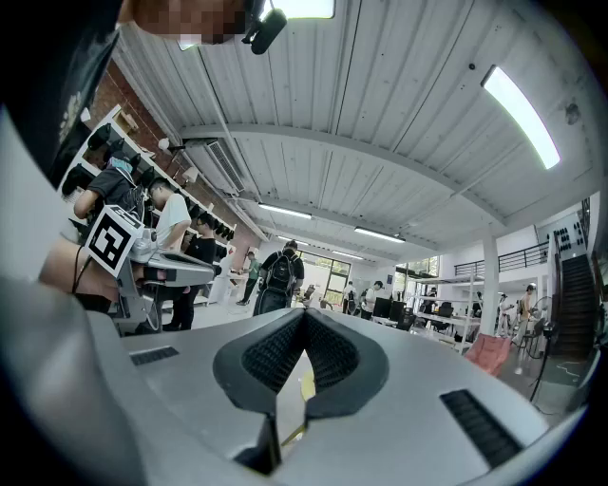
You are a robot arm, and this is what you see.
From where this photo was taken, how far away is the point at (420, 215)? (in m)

From the viewpoint of this photo, the point at (420, 215) is 2.39 m away.

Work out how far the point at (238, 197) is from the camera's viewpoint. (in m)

The picture puts the point at (238, 197) at a depth of 3.45 m.

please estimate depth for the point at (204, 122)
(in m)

Looking through the camera, the point at (204, 122) is about 1.59 m away.

